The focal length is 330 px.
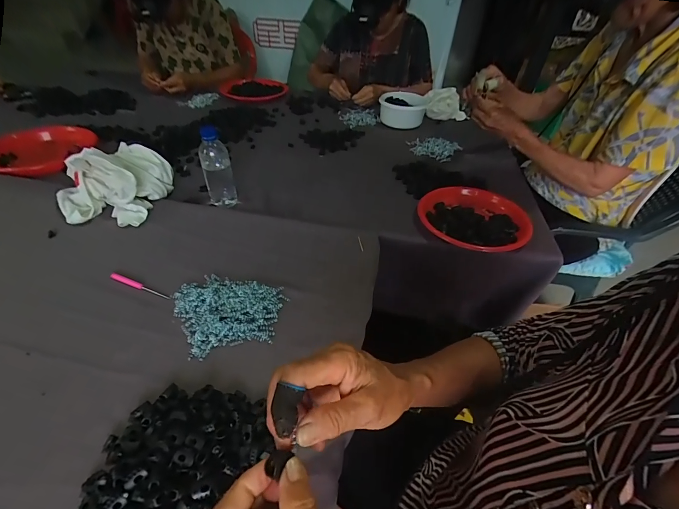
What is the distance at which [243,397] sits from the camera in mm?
413

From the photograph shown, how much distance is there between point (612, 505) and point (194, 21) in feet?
6.399

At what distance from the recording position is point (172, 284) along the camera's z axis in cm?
56.4

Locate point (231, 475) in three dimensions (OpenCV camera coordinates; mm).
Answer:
(-109, 224, 333)

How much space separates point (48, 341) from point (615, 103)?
107.1 centimetres

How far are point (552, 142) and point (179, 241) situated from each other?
36.77 inches

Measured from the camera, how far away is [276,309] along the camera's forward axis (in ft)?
1.698

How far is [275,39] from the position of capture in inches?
88.71

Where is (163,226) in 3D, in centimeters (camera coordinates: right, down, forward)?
(-35.3, -5.6, 65.9)

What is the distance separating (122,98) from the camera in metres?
1.312

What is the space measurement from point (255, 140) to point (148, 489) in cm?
96.5

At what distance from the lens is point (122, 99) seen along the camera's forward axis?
4.271ft

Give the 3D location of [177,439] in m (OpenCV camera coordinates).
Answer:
(-0.174, 0.199, 0.354)

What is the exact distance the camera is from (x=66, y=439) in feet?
1.233

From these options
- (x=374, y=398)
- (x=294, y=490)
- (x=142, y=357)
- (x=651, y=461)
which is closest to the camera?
(x=651, y=461)

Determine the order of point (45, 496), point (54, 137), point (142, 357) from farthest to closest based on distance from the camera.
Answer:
point (54, 137) > point (142, 357) > point (45, 496)

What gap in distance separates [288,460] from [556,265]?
0.653 m

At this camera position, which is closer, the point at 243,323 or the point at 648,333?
the point at 648,333

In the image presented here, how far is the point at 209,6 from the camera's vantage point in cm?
145.2

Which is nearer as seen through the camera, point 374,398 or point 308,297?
point 374,398

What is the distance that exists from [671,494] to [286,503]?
0.626 ft

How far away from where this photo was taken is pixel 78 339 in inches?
18.24

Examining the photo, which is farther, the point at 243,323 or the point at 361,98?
the point at 361,98
